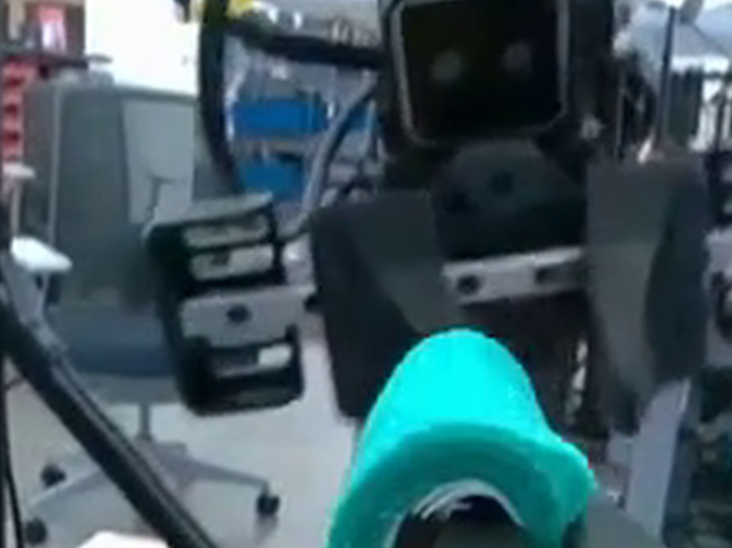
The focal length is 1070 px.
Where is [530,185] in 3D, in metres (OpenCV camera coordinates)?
(0.046, -0.024, 0.292)

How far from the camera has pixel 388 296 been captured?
0.264 metres

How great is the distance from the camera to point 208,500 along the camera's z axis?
3219mm

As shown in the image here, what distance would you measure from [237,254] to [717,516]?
274.3cm

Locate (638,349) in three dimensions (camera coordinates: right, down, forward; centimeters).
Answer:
(6.0, 1.7, 23.0)

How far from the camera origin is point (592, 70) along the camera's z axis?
297mm

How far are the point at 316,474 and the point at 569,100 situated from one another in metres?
3.282

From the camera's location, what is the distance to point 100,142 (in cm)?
316.7

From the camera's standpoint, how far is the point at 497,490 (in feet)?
0.310

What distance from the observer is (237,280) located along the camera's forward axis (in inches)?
11.44

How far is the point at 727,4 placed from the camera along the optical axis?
16.330 ft

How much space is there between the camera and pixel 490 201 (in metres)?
0.291

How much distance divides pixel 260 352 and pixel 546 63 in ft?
0.367

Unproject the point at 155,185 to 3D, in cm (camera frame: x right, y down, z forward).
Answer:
(-63.1, -26.0, 328.0)

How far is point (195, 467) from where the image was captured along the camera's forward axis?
3303mm

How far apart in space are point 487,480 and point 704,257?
195 millimetres

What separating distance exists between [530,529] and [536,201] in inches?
8.16

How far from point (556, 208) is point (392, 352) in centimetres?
6.4
